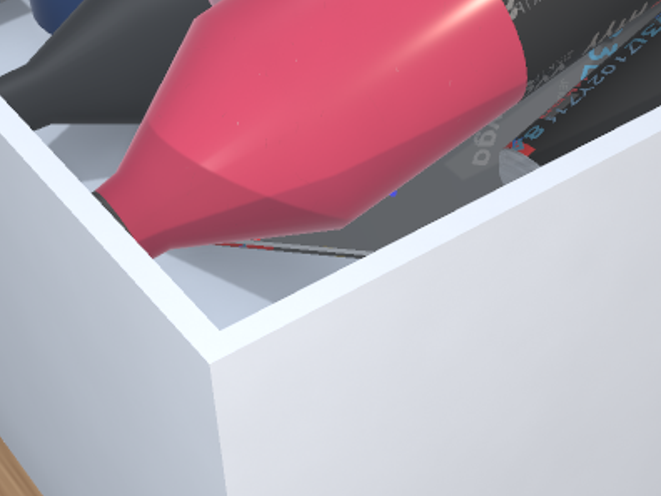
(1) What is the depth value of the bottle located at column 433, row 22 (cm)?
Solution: 53.4 centimetres.
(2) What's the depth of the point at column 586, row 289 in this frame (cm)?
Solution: 49.4 centimetres.
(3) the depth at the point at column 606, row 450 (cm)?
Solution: 55.6 centimetres.
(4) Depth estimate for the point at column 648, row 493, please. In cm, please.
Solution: 59.2 centimetres.
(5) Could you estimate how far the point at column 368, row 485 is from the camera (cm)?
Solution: 48.3 centimetres.
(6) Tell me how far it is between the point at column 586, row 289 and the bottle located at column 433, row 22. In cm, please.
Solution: 10.3 centimetres.
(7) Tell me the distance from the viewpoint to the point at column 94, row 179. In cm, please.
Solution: 80.6 centimetres.
